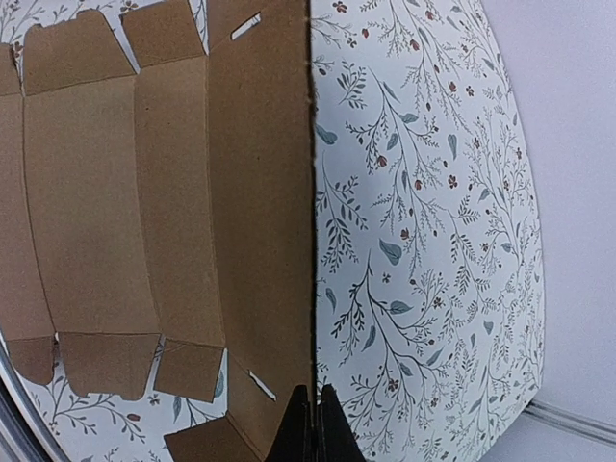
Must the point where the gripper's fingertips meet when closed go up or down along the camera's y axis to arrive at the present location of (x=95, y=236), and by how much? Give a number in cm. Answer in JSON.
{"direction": "up", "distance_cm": 4.8}

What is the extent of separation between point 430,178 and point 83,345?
0.360 metres

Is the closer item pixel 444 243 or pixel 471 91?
pixel 444 243

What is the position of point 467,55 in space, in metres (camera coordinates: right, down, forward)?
(0.225, -0.248, 0.386)

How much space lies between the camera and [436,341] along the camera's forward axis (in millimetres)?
354

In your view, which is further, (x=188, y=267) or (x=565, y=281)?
(x=565, y=281)

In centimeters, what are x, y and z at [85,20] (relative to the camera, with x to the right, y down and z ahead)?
(-12.2, -11.3, 12.4)

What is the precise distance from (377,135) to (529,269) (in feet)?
1.220

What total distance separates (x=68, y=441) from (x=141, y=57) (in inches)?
11.73

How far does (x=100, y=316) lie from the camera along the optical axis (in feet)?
0.605

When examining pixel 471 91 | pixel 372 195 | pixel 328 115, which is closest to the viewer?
pixel 328 115

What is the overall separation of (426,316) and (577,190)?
0.341 m

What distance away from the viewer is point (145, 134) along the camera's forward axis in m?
0.175

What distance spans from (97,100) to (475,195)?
1.345 feet

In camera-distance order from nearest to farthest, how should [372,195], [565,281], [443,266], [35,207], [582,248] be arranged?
[35,207]
[372,195]
[443,266]
[582,248]
[565,281]

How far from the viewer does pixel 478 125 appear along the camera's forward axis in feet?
1.281

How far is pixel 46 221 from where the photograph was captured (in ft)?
0.550

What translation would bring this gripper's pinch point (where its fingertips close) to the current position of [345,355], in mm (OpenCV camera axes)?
(33, 68, 204)

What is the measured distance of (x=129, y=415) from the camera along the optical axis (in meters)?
0.209

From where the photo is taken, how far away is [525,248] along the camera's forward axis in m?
0.450

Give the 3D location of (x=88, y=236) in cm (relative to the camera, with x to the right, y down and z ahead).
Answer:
(-14.2, 0.5, 17.7)

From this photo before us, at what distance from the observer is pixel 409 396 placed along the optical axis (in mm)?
339

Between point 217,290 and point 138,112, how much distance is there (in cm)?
12.1

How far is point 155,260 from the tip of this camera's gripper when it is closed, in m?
0.143

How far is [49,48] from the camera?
12.8cm

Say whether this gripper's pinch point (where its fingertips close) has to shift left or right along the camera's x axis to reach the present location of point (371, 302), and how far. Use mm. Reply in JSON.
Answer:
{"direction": "right", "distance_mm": 58}

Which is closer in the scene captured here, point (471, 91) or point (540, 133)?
point (471, 91)
